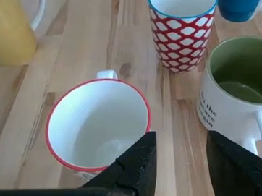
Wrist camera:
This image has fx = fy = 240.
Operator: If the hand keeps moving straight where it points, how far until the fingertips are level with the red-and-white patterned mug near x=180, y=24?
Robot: 18.4cm
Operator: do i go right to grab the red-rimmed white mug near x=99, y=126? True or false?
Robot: false
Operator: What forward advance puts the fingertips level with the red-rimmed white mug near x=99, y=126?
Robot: 13.2cm
